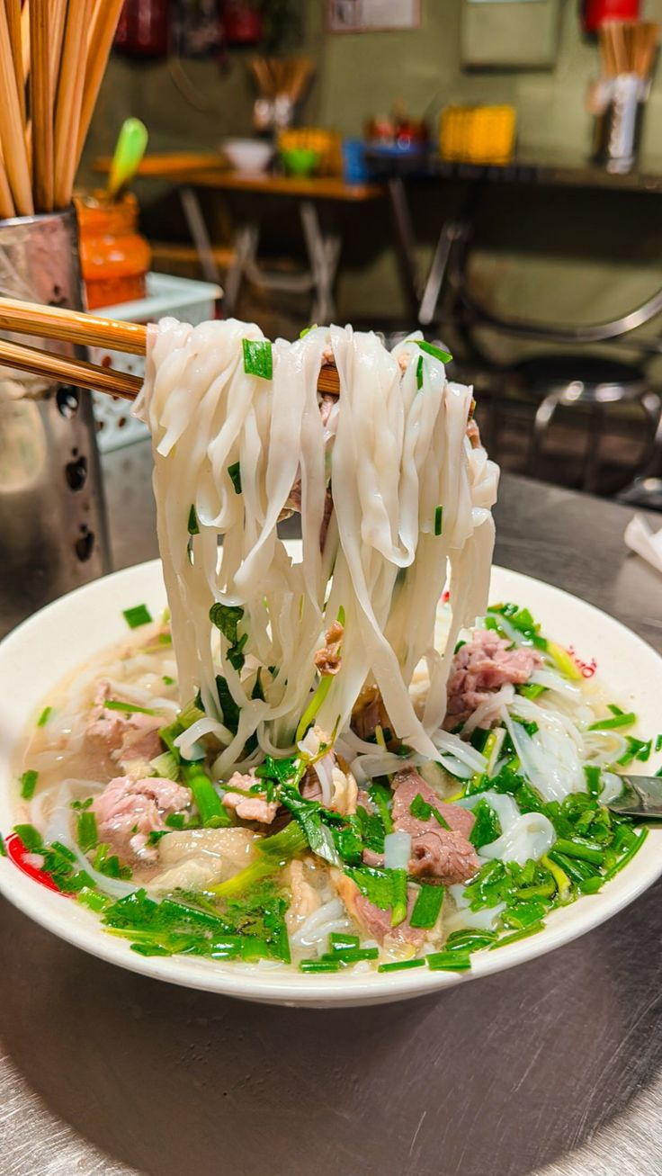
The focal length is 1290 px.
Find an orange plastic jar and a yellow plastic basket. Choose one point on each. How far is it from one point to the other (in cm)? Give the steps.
Orange plastic jar: pixel (111, 251), depth ≈ 108.0 cm
Yellow plastic basket: pixel (478, 133), depth ≈ 206.4 cm
Gap in the image plane ≈ 61.0 cm
Depth gap = 206.4 - 108.0 = 98.4 cm
Straight-line distance = √(gap in the image plane² + depth gap²) = √(61.0² + 98.4²) = 115.8 cm
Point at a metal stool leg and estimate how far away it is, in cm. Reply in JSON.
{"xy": [541, 429], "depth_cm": 176.6}
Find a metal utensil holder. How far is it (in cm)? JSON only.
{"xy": [620, 123], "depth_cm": 193.1}
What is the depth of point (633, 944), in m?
0.771
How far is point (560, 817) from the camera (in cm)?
77.8
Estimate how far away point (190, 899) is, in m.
0.746
